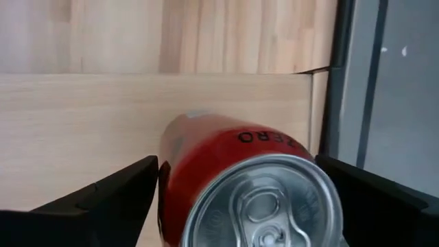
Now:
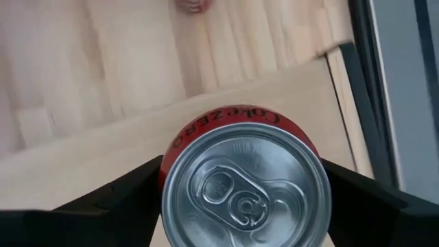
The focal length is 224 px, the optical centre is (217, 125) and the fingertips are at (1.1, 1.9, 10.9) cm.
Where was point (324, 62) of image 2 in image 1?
[308, 78]
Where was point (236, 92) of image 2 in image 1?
[219, 81]
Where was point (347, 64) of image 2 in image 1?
[330, 88]
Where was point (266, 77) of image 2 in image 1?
[252, 75]
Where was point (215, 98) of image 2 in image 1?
[196, 81]
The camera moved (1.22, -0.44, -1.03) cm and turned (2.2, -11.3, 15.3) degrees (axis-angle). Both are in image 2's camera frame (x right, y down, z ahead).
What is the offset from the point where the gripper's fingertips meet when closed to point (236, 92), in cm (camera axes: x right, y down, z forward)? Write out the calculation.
Match in image 1: (219, 81)
Lens distortion: small
Without the rotation = (219, 81) rotated by (-2.2, 11.3, -15.3) degrees = (252, 84)
Disparity in x = 252 - 236 = 16 px
Pixels from centre = 252 - 217 = 35 px
Depth = (focal length × move right - pixels from centre × move ahead) / disparity = (224 × 1.22 - 35 × (-1.03)) / 16 = (273.28 - (-36.05)) / 16 = 309.33 / 16 = 19.3 cm
Right of the camera = (x - centre x) × depth / focal length = (236 - 217) × 19.3 / 224 = 1.6 cm
Down from the camera = (y - centre y) × depth / focal length = (92 - 125) × 19.3 / 224 = -2.8 cm
From the fingertips = (right, down, depth) - fingertips = (1.6, -2.8, 19.3) - (1.1, 1.9, 10.9) = (0.5, -4.7, 8.4) cm
Between the fingers? no
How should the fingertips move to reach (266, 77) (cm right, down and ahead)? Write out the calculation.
Match in image 1: (252, 75)
Lens distortion: small
Without the rotation = (252, 75) rotated by (-2.2, 11.3, -15.3) degrees = (284, 68)
Disparity in x = 284 - 266 = 18 px
Pixels from centre = 284 - 217 = 67 px
Depth = (focal length × move right - pixels from centre × move ahead) / disparity = (224 × 1.22 - 67 × (-1.03)) / 18 = (273.28 - (-69.01)) / 18 = 342.29 / 18 = 19.0 cm
Right of the camera = (x - centre x) × depth / focal length = (266 - 217) × 19.0 / 224 = 4.2 cm
Down from the camera = (y - centre y) × depth / focal length = (77 - 125) × 19.0 / 224 = -4.1 cm
From the fingertips = (right, down, depth) - fingertips = (4.2, -4.1, 19.0) - (1.1, 1.9, 10.9) = (3.1, -6.0, 8.1) cm
Between the fingers? no
